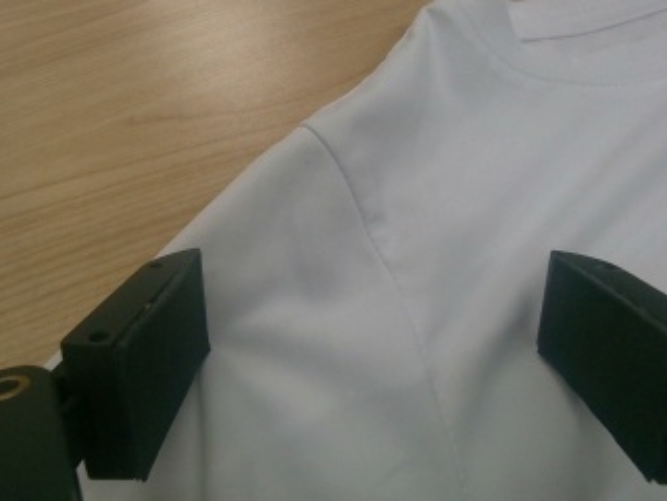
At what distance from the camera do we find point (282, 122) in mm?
136

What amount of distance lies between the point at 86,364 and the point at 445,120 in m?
0.116

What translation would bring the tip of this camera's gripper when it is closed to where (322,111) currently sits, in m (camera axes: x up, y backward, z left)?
(0.047, -0.016, 0.013)

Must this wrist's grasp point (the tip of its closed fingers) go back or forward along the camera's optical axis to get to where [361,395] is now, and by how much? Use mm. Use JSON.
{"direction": "back", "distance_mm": 29}

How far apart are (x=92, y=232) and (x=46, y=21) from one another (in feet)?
0.308

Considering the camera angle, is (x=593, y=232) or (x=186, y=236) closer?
(x=186, y=236)

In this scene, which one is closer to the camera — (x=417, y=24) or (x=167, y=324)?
(x=167, y=324)

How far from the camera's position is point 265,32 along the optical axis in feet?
0.512

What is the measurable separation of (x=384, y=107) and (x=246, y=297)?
7.1 cm

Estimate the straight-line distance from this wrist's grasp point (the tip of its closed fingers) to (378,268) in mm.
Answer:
15

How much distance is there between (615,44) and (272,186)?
0.135 meters

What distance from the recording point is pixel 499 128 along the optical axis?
0.136 meters

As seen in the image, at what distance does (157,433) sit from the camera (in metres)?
0.070

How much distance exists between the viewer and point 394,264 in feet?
0.329

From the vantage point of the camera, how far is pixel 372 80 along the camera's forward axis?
0.451 feet

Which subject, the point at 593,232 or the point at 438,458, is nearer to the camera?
the point at 438,458

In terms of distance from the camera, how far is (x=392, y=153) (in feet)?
0.422

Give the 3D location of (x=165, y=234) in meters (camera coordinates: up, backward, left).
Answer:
(0.004, -0.117, 0.044)

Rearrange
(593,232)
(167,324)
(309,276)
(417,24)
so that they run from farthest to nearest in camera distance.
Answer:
(417,24) → (593,232) → (309,276) → (167,324)

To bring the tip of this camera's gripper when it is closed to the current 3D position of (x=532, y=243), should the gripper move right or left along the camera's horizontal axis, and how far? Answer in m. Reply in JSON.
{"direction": "right", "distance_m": 0.042}

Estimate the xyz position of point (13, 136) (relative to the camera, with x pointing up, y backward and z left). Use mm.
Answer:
(34, -133, 95)

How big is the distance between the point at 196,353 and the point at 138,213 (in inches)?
2.07

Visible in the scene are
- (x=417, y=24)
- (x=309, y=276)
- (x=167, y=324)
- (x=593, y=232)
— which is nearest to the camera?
(x=167, y=324)

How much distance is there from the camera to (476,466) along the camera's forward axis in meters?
0.092

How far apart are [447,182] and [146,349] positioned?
9.0 centimetres

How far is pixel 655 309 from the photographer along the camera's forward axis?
6.8 cm

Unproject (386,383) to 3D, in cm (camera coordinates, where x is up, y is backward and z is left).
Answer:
(-2.5, -8.6, -1.0)
